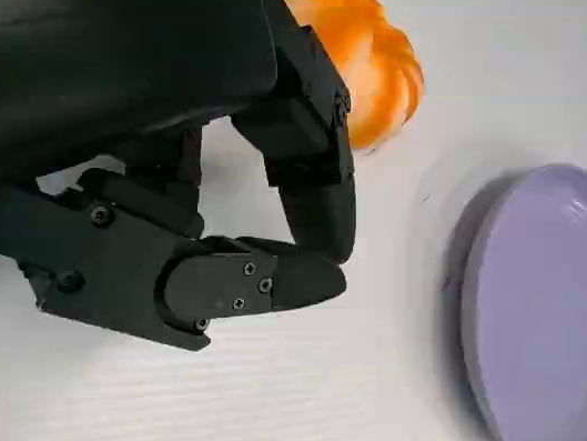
How far does pixel column 262, row 363 lie from the point of view of this shot? 20.3 centimeters
Work out how far pixel column 105, row 350 is from the camera's viewpoint. 17.3 centimeters
What's the distance from my viewpoint to pixel column 447, row 70? 27.6 centimeters
What's the z-distance of pixel column 19, row 290 from the camera? 16.1 centimeters
Of pixel column 176, row 387 and pixel column 471, row 393, is the latter farther from the camera? yes
the camera and pixel column 498, row 349 less than 40 centimeters apart? yes
If I drew a straight line from pixel column 105, row 350 to pixel column 447, row 70, how long would it be? 24.9 centimeters
In three-dimensional space, how far apart are pixel column 262, row 363 and pixel column 176, row 387? 3.9 centimeters
